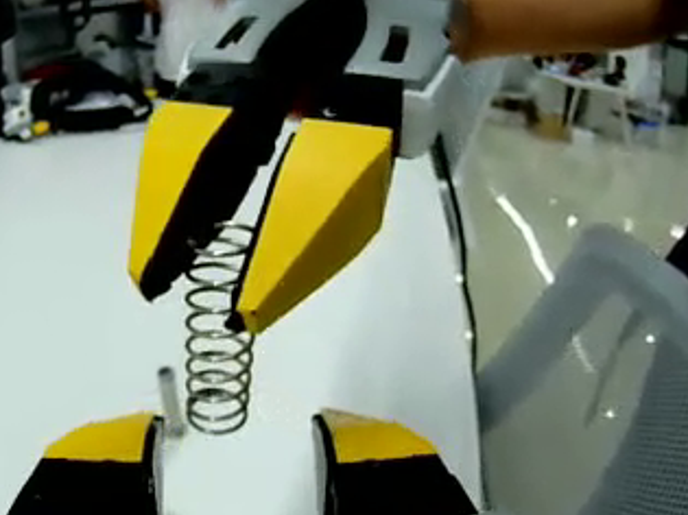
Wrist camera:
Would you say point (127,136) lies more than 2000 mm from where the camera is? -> No
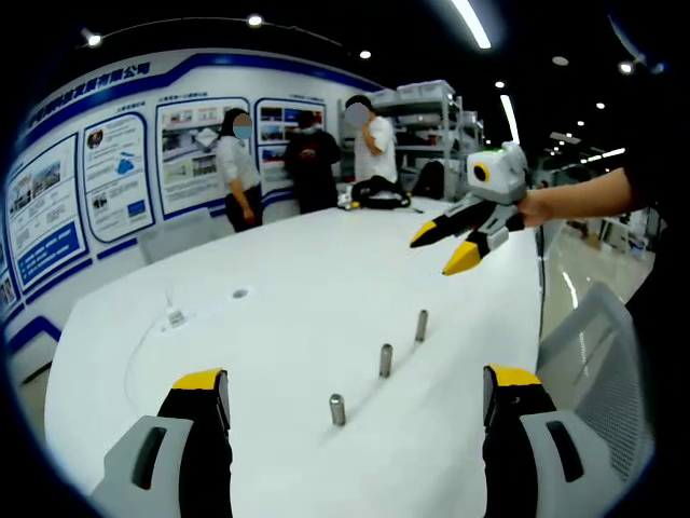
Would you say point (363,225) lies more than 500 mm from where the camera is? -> Yes
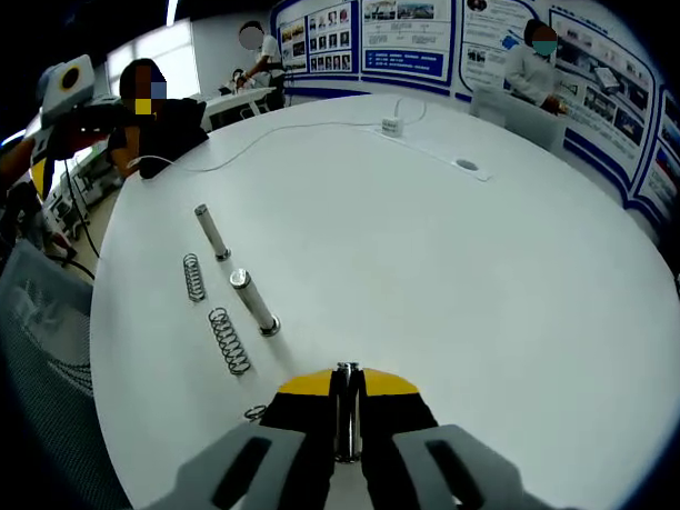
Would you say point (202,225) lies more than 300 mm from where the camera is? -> No
